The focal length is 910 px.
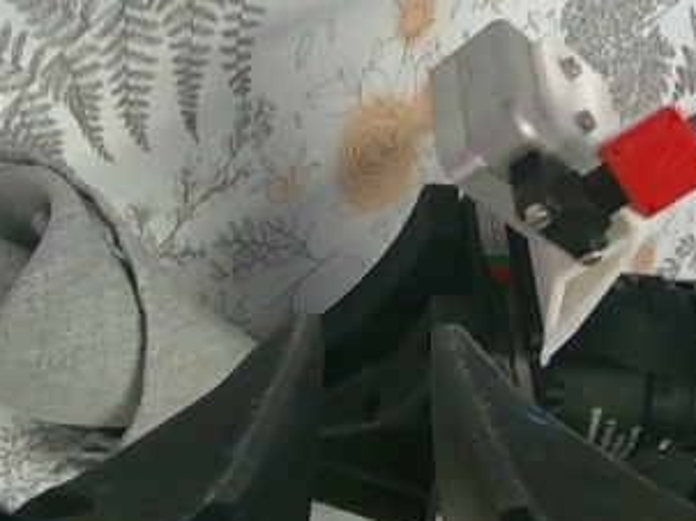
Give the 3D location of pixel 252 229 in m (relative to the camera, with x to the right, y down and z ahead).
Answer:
(-0.033, -0.011, 0.317)

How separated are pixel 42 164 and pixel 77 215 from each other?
20 mm

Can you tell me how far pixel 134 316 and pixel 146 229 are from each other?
0.045m

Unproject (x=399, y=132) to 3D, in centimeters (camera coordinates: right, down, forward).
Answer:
(2.1, -5.0, 35.3)

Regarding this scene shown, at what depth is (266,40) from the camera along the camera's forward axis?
0.971 feet

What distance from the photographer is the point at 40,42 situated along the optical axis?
24.6 centimetres

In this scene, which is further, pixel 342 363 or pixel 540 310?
pixel 342 363

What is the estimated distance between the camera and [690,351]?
255 millimetres

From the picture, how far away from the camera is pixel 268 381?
0.362 ft

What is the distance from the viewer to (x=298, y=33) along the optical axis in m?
0.304

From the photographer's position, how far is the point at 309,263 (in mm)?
341

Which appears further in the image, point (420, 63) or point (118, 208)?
point (420, 63)

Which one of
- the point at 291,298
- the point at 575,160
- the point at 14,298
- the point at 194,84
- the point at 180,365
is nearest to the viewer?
the point at 575,160

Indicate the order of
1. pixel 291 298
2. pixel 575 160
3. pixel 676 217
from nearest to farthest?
pixel 575 160 → pixel 291 298 → pixel 676 217

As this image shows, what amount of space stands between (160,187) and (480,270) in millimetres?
107

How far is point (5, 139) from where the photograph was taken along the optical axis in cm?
24.8

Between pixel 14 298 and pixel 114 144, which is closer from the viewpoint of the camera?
pixel 14 298

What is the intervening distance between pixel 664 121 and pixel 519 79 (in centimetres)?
3.2

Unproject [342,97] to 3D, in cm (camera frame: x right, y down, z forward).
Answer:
(-0.2, -5.9, 32.6)

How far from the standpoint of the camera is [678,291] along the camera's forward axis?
0.268 metres

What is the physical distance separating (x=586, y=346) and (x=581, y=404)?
0.054 ft

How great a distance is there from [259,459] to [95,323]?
0.538 feet

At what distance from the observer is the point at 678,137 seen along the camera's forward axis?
0.596ft
